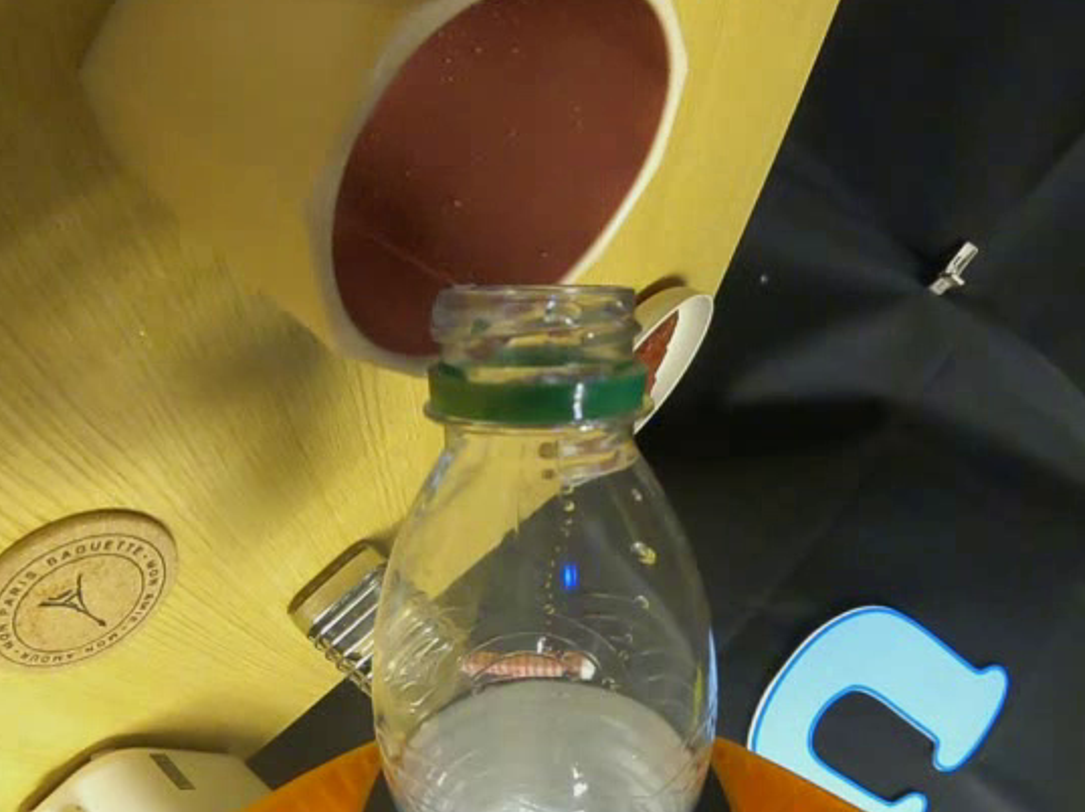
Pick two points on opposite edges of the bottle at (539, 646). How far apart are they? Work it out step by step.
True size ≈ 5.3 cm
Edges: (376, 646), (710, 646)
Apparent size = 710 − 376 = 334 px
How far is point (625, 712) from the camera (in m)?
0.094
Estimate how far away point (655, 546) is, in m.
0.097
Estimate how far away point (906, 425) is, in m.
0.835
